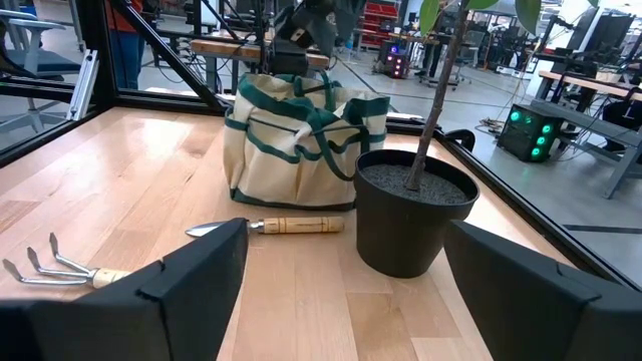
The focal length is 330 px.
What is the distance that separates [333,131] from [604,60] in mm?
3960

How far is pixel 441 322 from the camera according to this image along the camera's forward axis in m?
0.279

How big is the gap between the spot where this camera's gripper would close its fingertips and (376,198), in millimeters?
184

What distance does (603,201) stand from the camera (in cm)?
247.3

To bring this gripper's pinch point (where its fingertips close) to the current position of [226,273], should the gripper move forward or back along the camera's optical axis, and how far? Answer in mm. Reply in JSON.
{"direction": "back", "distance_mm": 23}

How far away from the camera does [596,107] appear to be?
3.136m

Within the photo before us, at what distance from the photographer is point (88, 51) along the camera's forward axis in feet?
1.973

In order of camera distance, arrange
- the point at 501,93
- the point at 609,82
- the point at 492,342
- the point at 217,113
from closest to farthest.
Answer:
the point at 492,342 < the point at 217,113 < the point at 609,82 < the point at 501,93

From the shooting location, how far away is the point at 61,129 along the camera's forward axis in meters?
0.521

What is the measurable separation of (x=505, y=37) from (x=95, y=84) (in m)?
5.254

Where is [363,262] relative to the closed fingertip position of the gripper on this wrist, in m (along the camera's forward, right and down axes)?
(0.227, 0.035, 0.067)

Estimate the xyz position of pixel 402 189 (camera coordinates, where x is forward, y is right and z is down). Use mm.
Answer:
(315, 80, 9)

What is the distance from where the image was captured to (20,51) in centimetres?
188.3

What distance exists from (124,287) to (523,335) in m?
0.084

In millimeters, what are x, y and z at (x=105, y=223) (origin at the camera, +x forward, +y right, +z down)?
(337, -223, 46)

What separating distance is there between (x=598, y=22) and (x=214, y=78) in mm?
3762

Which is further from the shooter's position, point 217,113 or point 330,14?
point 217,113

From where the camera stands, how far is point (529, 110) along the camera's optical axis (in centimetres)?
302.0

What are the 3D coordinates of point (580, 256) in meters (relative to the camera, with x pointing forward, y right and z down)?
(0.373, 0.301, 0.089)

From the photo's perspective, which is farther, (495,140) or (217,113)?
(495,140)

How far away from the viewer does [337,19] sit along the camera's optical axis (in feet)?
1.365

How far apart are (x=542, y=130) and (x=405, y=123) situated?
9.273ft

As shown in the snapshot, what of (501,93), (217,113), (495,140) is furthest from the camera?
(501,93)

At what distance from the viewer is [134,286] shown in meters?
0.061

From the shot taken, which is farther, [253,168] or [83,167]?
[83,167]

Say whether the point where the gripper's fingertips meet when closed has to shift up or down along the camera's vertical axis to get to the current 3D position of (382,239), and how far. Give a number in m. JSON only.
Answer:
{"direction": "down", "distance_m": 0.038}

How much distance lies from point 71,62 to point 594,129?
13.080ft
